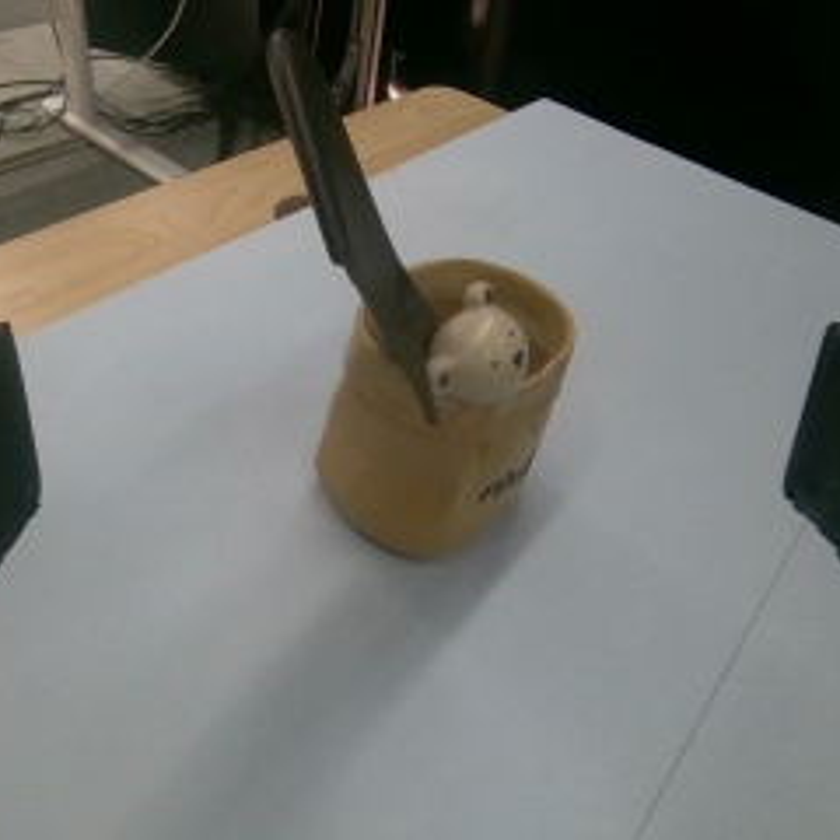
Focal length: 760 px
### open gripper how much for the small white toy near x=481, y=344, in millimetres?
about 26mm

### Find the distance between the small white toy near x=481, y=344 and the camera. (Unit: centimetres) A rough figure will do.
about 21cm

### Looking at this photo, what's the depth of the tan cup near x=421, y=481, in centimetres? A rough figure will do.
about 25cm

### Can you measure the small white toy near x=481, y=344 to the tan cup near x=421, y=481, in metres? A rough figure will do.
about 0.06m

